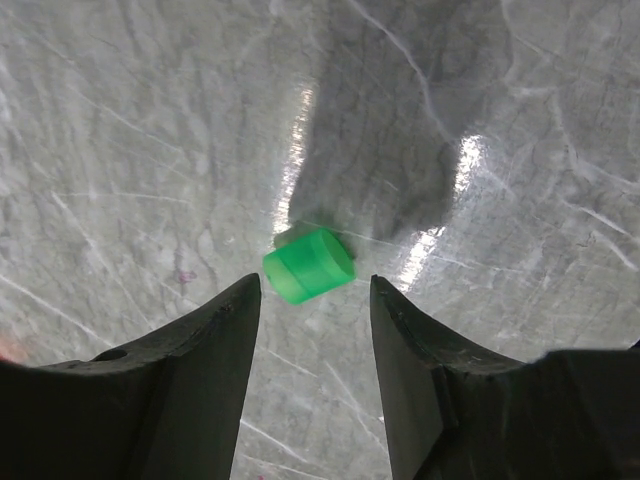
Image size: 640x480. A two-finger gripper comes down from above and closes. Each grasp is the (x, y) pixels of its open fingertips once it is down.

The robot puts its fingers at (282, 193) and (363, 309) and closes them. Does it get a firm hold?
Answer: Yes

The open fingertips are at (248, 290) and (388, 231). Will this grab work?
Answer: Yes

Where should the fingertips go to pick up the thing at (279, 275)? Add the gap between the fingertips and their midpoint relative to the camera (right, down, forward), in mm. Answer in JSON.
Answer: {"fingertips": [[244, 236], [377, 287]], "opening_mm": 61, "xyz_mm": [-7, 10, 168]}

